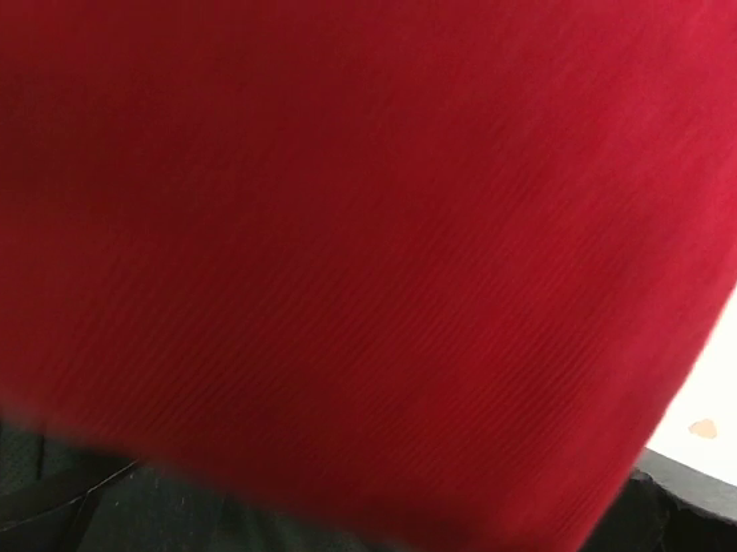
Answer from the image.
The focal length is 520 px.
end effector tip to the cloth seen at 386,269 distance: 10.7 centimeters
